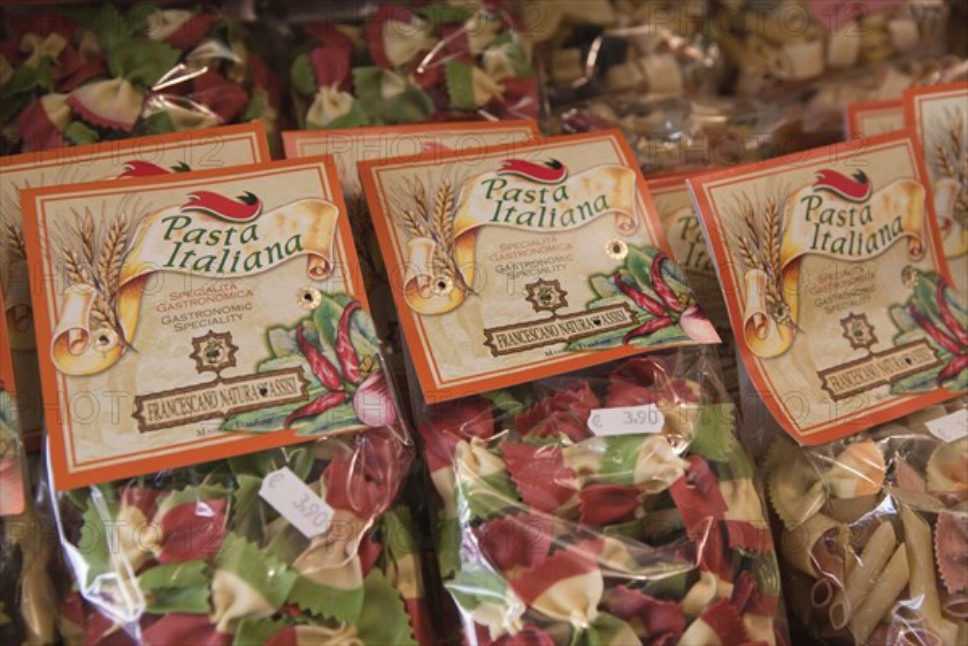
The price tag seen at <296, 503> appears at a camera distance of 50.4 cm.
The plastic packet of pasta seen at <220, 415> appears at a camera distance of 50.9 cm.
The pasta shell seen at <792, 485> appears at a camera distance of 56.8 cm.
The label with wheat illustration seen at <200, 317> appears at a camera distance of 52.7 cm.
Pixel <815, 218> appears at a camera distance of 60.4 cm.
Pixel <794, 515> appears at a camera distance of 56.0 cm.
